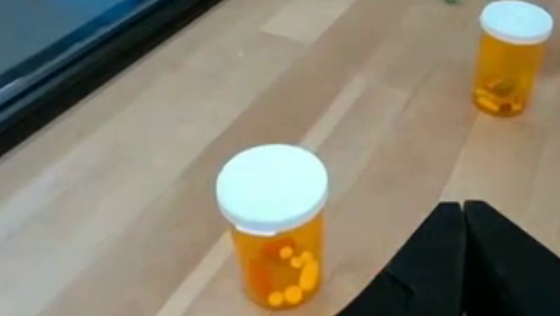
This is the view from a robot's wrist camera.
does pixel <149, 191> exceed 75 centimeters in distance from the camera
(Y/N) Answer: N.
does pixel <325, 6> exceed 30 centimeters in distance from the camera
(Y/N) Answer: Y.
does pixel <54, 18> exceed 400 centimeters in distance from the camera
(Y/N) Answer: N.
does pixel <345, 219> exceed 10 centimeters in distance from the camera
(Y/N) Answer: Y.
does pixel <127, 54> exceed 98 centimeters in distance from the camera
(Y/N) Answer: N.
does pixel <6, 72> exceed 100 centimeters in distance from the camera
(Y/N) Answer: Y.
